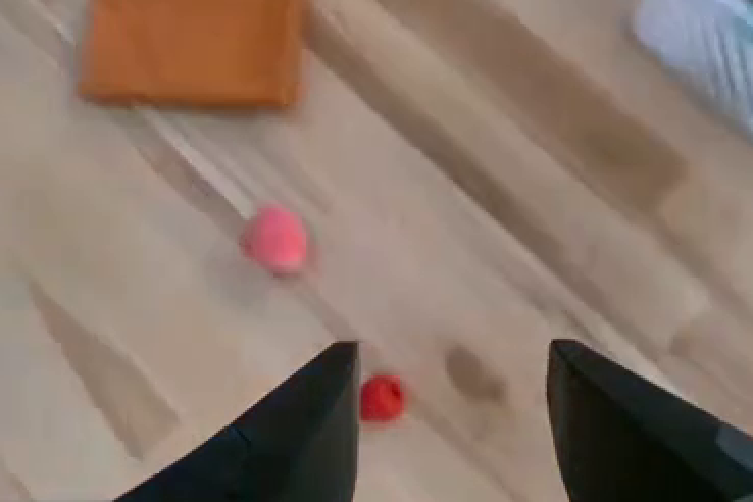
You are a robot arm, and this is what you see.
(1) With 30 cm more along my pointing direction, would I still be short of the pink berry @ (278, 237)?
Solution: No.
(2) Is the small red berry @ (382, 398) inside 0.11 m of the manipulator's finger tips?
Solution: No.
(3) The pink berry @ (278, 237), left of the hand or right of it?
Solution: Left, as far as I can tell.
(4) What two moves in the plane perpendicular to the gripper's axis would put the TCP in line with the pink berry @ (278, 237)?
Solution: It's 7.0 cm to the left and 4.8 cm down in the gripper's frame.
